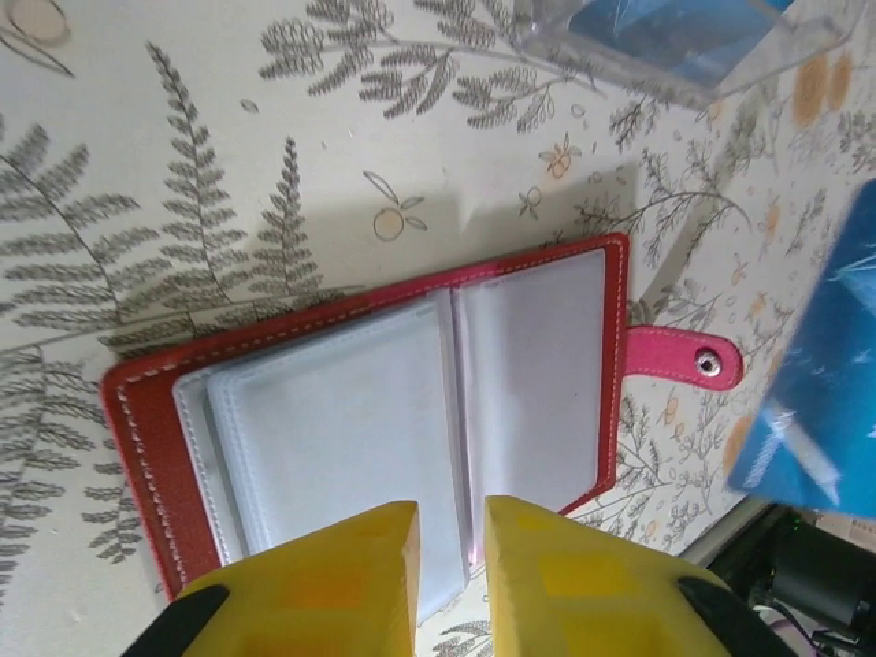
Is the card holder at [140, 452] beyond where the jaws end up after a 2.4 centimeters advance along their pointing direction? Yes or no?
no
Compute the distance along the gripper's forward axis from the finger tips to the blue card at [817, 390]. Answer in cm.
2.9
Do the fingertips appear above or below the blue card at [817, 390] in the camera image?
below
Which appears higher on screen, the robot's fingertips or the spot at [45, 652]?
the robot's fingertips
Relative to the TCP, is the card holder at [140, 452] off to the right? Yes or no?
no
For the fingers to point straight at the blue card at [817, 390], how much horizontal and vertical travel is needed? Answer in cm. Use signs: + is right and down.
8.0, -1.0
